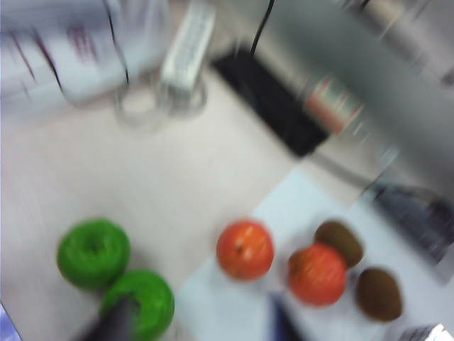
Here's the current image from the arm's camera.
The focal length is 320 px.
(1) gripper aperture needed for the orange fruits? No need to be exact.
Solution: 72 mm
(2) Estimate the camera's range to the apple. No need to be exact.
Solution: 331 mm
